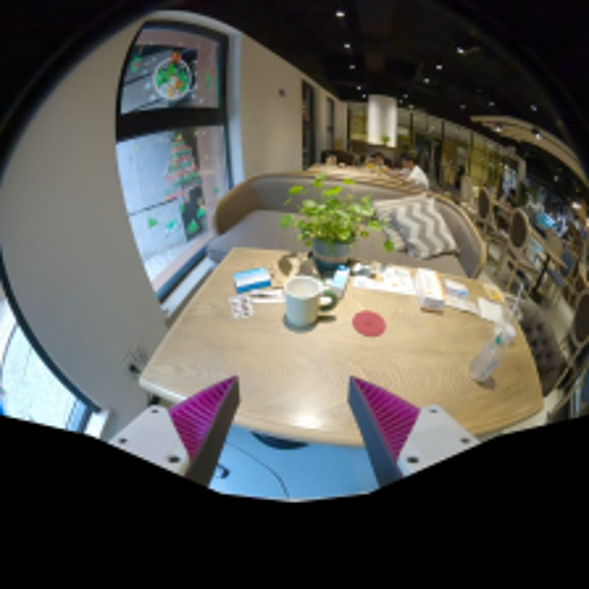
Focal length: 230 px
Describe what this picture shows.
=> A gripper reaches toward a wooden table in a café-like room, with a mug, a plant and various small items on it and a sofa behind.
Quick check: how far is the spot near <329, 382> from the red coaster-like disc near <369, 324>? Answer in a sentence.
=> A straight line from the spot near <329, 382> to the red coaster-like disc near <369, 324> would be 20.1 cm long.
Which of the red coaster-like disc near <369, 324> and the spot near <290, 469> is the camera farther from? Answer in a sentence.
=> As for the red coaster-like disc near <369, 324> and the spot near <290, 469>, the farther away is the spot near <290, 469>.
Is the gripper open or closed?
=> Open
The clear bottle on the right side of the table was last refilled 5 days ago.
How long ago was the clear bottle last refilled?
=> 5 days ago
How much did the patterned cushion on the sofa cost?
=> Can't tell from the photo
